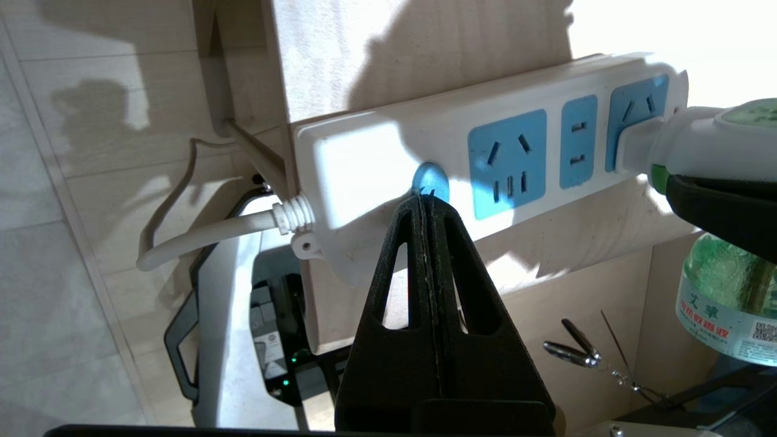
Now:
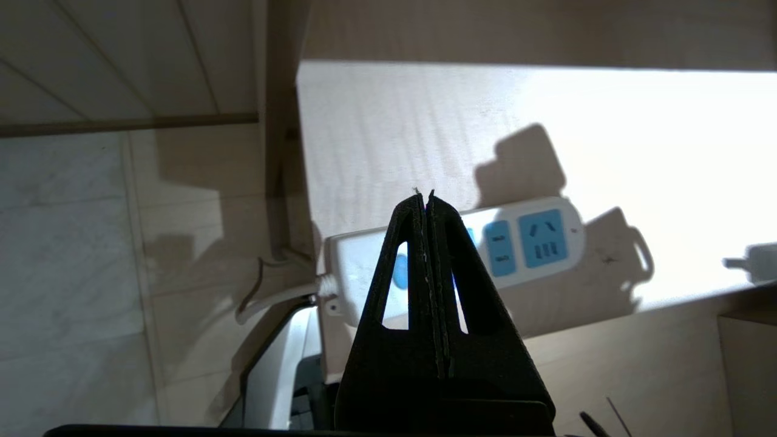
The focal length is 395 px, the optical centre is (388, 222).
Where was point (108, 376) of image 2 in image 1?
[28, 268]
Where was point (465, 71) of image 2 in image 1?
out of view
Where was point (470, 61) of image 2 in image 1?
out of view
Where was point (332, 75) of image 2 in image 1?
out of view
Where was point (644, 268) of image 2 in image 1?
hidden
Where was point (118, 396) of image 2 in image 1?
[46, 289]
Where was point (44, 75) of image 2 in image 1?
out of view
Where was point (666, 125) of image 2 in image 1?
out of view
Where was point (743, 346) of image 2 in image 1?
hidden
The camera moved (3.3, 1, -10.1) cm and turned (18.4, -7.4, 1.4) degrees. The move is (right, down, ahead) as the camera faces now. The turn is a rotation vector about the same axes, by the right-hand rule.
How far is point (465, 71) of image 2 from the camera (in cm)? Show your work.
Match in image 1: out of view, so can't triangulate
Estimated depth ≈ 27.7 cm
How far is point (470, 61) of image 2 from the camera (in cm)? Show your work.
Match in image 1: out of view, so can't triangulate
Estimated depth ≈ 27.9 cm
